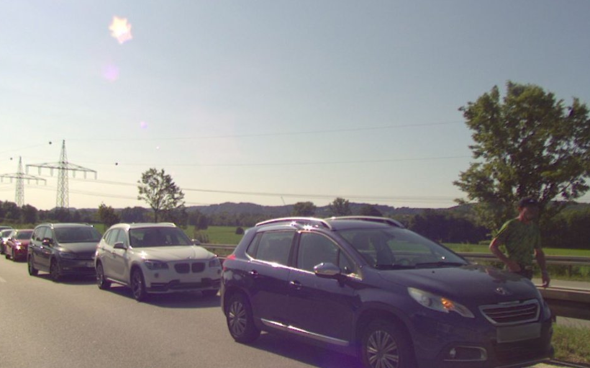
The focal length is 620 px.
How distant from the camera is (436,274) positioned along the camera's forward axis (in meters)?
5.80

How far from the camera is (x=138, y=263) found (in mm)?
11974

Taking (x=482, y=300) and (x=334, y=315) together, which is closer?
(x=482, y=300)

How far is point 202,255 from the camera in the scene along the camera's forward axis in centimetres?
1231

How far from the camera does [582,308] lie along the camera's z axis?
7.24 m

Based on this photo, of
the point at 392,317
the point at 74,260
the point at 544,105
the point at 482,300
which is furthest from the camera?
the point at 544,105

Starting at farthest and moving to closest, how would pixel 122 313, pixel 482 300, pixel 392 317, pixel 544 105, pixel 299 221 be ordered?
pixel 544 105 → pixel 122 313 → pixel 299 221 → pixel 392 317 → pixel 482 300

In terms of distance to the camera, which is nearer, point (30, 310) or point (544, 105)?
point (30, 310)

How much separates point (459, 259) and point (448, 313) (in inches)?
65.1

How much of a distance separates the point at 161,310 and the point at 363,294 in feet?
19.1

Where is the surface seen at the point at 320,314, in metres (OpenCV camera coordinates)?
(0.25, 1.31, 6.47)

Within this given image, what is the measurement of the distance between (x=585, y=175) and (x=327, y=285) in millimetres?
23613

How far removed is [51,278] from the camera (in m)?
16.4

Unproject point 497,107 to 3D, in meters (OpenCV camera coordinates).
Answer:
(8.86, -3.28, 29.73)

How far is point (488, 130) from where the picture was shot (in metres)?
29.8

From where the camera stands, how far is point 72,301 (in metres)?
12.1

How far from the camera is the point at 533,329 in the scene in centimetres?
546

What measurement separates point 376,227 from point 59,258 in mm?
11668

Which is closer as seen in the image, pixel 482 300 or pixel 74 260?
pixel 482 300

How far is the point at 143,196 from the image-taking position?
237 feet

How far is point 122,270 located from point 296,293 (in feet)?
23.2

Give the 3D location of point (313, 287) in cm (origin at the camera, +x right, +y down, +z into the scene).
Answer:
(19, 106, 656)

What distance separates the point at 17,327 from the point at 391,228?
18.9 feet
